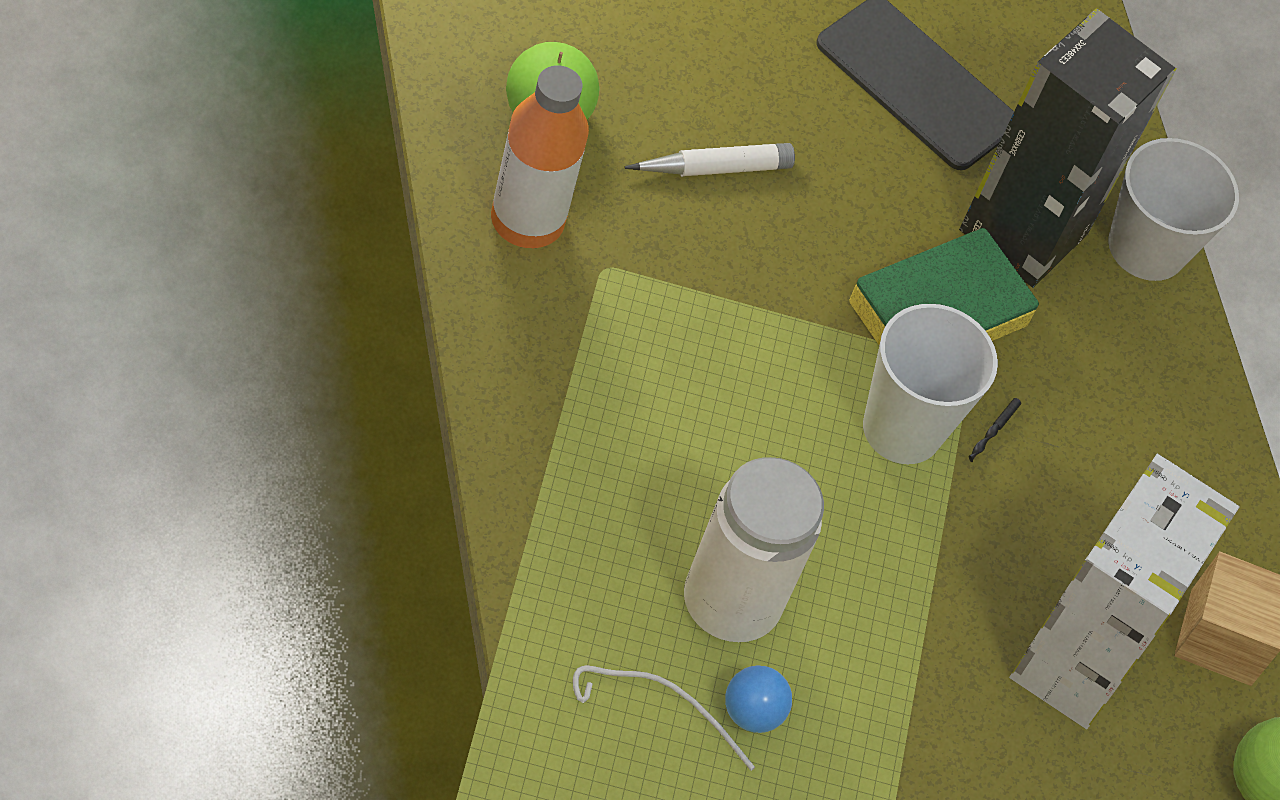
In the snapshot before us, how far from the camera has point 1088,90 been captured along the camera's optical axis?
1855 millimetres

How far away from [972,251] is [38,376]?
1.001 meters

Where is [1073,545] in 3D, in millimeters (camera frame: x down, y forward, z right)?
(100, 1901, 297)

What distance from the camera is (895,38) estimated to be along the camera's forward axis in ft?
6.896

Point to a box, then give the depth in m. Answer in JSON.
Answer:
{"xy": [1067, 144], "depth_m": 1.891}

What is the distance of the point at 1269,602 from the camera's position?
183.8 centimetres

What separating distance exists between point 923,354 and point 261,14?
3.840 ft

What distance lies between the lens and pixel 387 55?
2.025 meters

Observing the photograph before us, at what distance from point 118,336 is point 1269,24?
4.359 ft

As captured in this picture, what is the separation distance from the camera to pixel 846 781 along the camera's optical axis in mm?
1776

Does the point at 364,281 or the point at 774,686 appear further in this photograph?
the point at 364,281

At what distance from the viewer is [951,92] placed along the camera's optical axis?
208.4 centimetres

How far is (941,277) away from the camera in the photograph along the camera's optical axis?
1964mm

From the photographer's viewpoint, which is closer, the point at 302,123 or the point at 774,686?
the point at 774,686

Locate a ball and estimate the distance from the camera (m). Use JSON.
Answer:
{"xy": [758, 699], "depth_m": 1.751}

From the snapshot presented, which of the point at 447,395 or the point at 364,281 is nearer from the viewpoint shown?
the point at 447,395

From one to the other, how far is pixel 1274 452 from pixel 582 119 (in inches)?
45.67

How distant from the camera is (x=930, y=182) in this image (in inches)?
80.54

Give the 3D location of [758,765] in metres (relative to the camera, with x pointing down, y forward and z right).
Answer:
(0.233, 1.772, 0.076)
